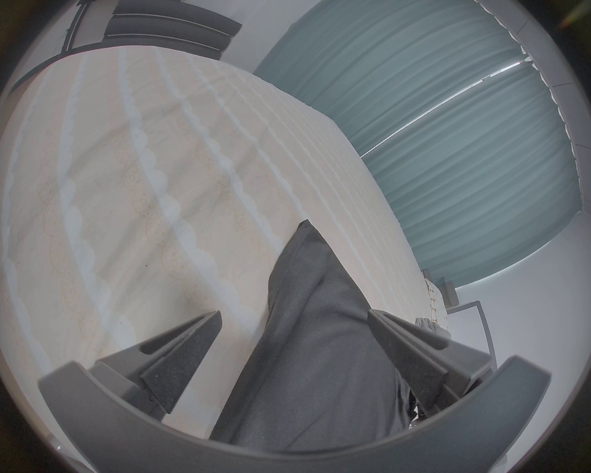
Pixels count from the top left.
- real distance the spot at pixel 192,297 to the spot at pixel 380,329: 12 centimeters
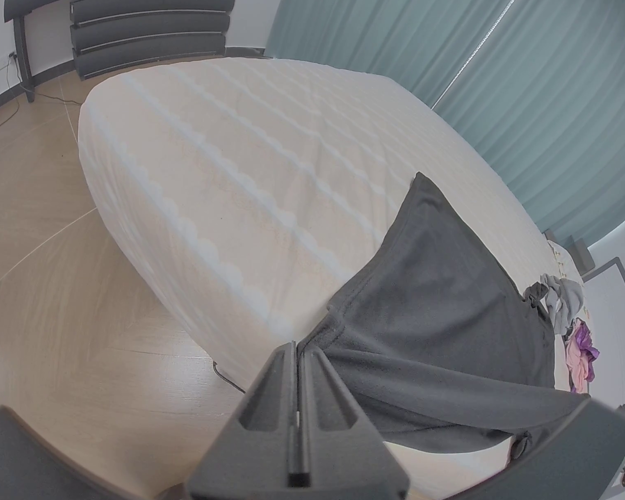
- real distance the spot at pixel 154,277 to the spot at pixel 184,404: 36 centimeters
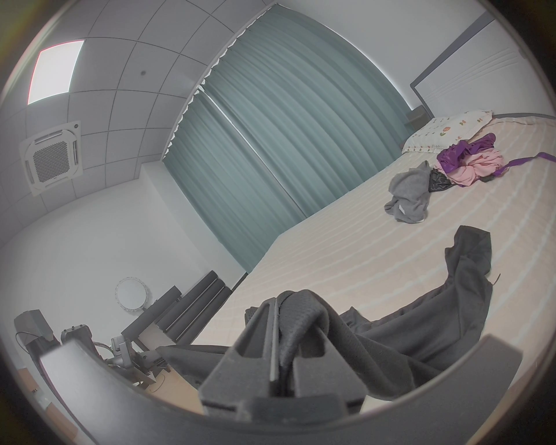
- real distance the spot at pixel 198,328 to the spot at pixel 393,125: 340 centimeters
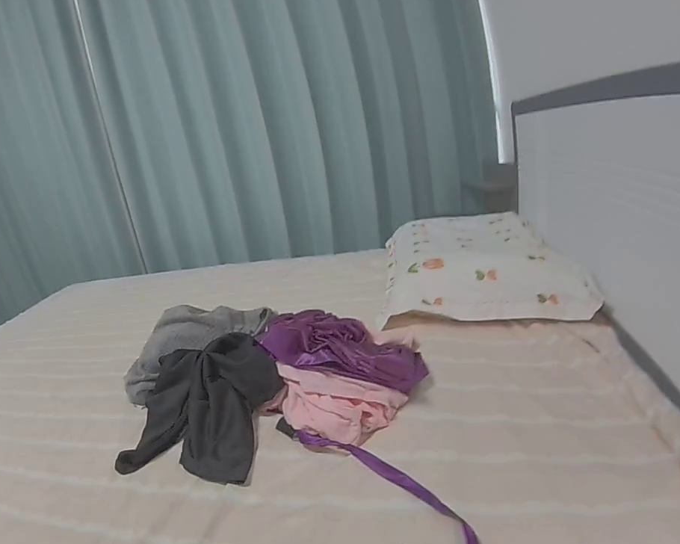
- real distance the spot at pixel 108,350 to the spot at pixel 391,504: 77 centimeters
